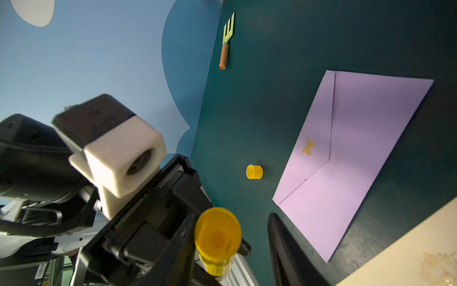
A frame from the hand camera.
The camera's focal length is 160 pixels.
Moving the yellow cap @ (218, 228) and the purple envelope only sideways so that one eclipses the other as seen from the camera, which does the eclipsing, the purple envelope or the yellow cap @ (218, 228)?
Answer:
the yellow cap
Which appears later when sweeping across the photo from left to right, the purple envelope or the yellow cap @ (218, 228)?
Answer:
the purple envelope
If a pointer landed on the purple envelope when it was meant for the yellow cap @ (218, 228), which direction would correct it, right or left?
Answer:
left
